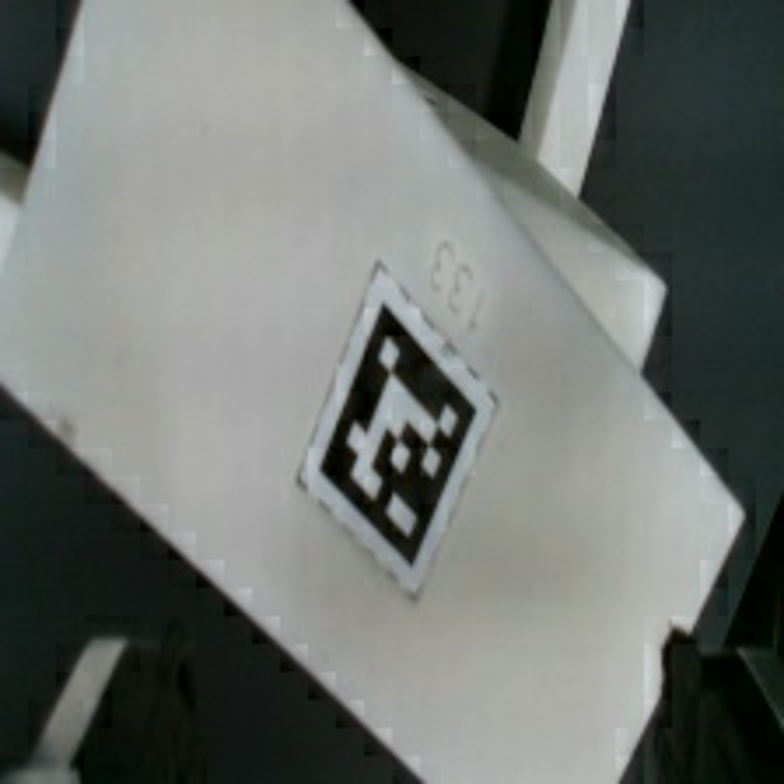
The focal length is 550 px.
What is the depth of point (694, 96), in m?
0.254
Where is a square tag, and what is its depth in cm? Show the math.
Location: (400, 428)
Edge pixels: (328, 403), (475, 459)
Apparent size = √((475 − 328)² + (459 − 403)²) = 157 px
Real size ≈ 2.6 cm
Distance from the camera = focal length × real size / apparent size = 550 × 2.6 / 157 = 9.1 cm
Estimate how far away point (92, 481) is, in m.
0.271
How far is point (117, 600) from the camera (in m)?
0.285
